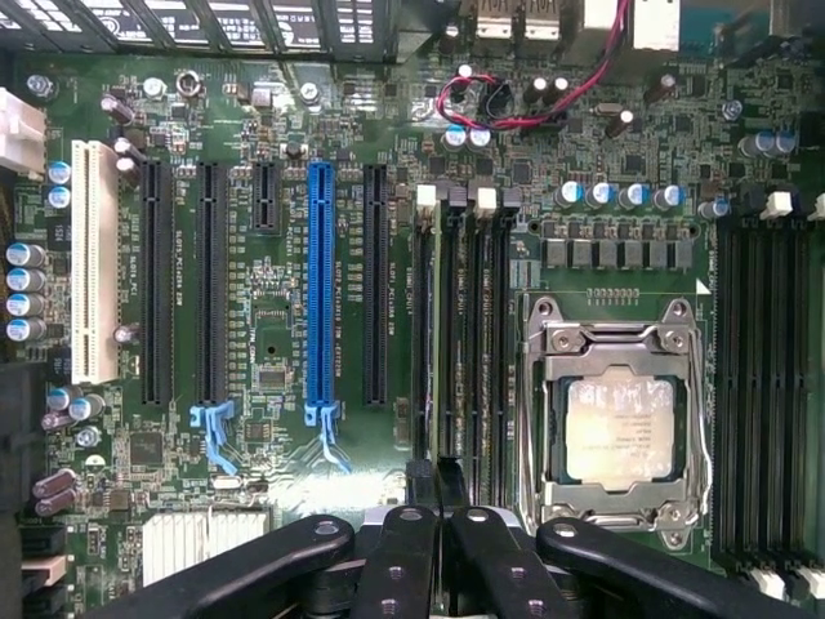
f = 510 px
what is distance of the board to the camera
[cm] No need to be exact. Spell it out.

Twenty centimetres.

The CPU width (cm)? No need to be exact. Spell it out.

Four centimetres.

